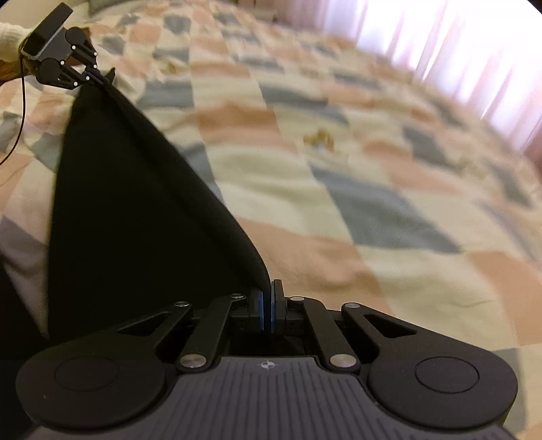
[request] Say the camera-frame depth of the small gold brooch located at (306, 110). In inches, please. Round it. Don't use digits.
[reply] No small gold brooch visible.
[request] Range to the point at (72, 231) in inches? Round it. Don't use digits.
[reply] Eight inches.
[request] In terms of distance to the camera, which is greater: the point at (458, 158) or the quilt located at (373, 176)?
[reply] The point at (458, 158).
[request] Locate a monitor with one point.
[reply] Not visible.
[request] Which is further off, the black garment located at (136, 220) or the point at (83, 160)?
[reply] The point at (83, 160).
